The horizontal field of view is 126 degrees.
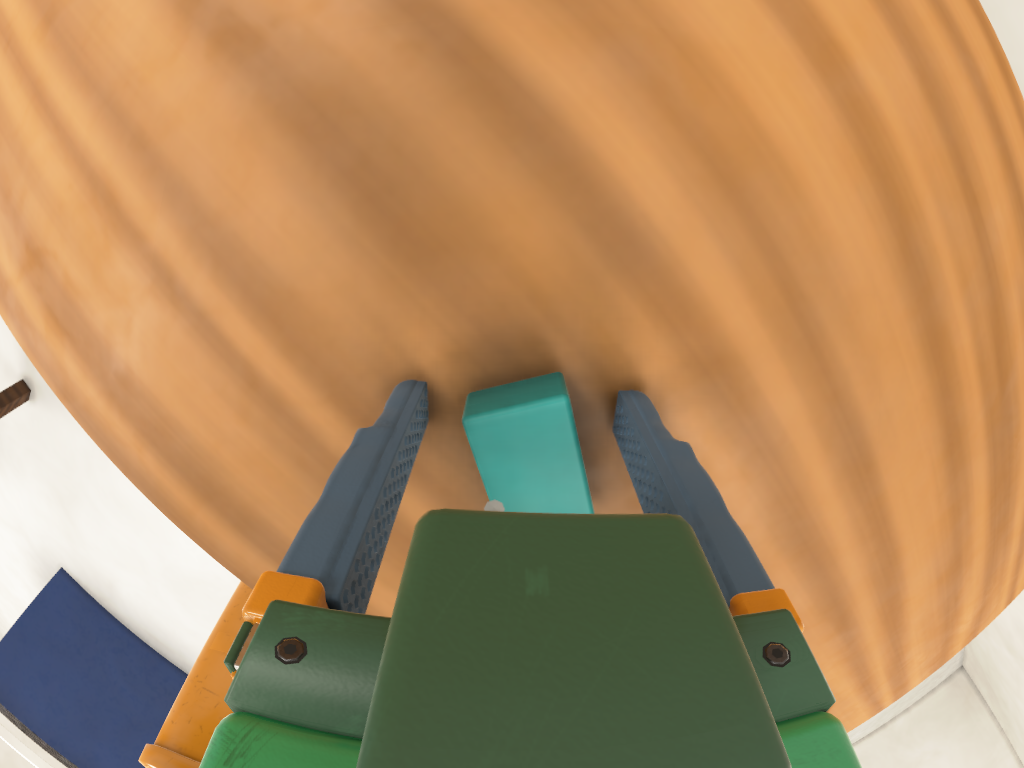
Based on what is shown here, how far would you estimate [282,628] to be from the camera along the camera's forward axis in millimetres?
53

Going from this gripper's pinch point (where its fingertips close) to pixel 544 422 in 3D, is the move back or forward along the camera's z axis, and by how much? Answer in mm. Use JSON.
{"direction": "back", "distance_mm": 22}

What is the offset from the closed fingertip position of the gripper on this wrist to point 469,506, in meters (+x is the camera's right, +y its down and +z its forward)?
(-0.021, 0.042, 0.018)

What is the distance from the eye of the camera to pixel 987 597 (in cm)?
25.2

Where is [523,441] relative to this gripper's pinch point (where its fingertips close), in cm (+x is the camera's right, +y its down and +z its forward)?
(0.0, 1.0, -2.0)

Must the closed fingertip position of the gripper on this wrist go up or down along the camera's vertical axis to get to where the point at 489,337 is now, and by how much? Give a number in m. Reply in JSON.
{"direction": "up", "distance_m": 0.024}

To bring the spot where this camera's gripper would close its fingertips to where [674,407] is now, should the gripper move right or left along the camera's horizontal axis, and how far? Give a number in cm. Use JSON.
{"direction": "right", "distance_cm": 5.7}

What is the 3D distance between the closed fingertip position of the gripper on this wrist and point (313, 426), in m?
0.082

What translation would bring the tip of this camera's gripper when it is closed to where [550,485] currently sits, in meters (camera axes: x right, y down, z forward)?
(0.009, 0.026, -0.013)

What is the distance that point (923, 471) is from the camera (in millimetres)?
185

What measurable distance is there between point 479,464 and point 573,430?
33mm

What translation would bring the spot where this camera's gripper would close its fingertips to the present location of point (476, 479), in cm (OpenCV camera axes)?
(-1.8, 2.9, 1.2)

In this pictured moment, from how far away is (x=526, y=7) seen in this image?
115mm

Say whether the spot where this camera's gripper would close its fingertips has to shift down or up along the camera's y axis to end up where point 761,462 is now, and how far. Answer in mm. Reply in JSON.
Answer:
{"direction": "down", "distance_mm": 26}

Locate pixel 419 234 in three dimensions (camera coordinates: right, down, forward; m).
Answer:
(-0.030, -0.049, 0.145)

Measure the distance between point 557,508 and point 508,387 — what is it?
0.046 meters

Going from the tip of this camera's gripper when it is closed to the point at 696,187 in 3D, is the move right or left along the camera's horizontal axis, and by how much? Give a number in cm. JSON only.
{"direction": "right", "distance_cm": 5.8}

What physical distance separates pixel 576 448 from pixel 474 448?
33mm

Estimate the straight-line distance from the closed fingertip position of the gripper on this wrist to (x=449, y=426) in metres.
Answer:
0.028

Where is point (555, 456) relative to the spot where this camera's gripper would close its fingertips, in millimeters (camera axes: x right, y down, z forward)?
(11, 16, -17)
